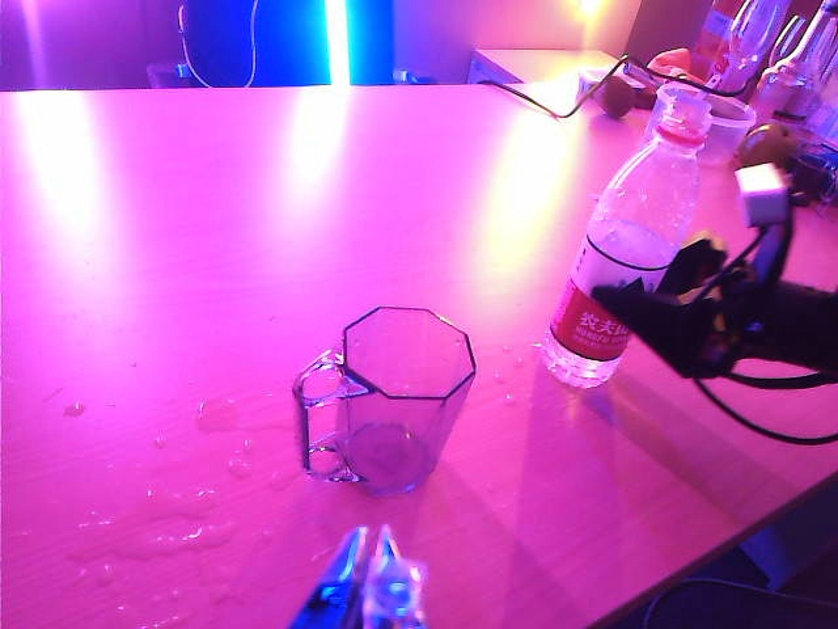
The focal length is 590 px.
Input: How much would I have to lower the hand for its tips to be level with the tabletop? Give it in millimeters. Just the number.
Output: 249
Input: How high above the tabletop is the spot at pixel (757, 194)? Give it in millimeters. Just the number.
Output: 196
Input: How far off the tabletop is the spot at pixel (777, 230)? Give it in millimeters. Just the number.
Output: 180
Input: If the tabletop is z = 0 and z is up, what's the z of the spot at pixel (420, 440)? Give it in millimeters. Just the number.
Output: 62
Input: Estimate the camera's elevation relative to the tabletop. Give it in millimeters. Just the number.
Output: 338
